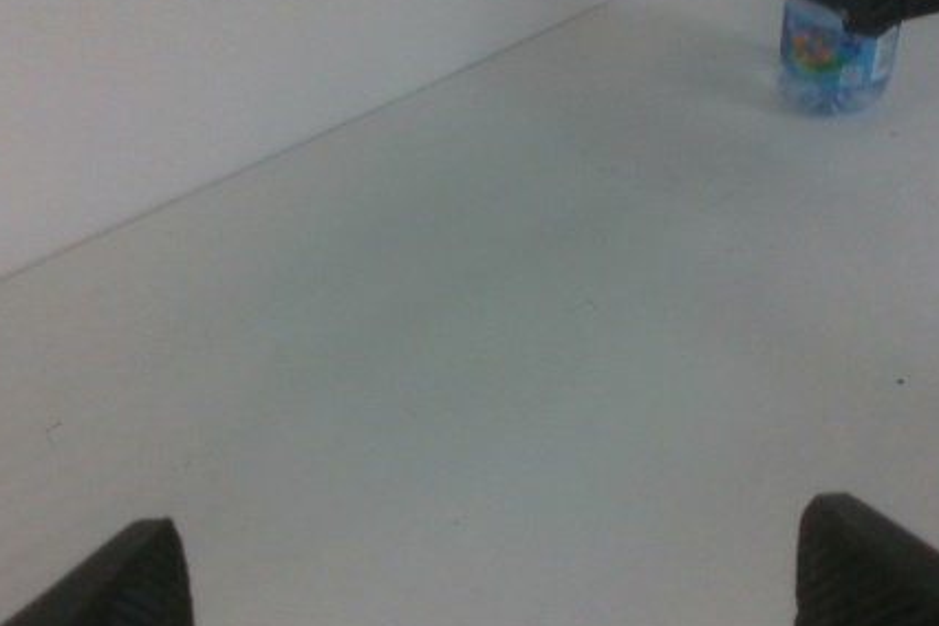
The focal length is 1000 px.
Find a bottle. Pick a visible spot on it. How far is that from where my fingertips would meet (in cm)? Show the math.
Where the fingertips would meet: pixel (500, 587), depth ≈ 11.9 cm
Bottle: pixel (834, 76), depth ≈ 60.0 cm
Forward = object depth − fingertip depth = 60.0 − 11.9 = 48.1 cm
Right of the fingertips ≈ 21.6 cm
Down from the fingertips ≈ -18.1 cm
Straight-line distance = √(forward² + right² + down²) = √(48.1² + 21.6² + (-18.1)²) = 55.7 cm
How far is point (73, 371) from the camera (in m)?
0.530
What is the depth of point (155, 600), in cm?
10.6
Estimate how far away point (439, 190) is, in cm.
60.0
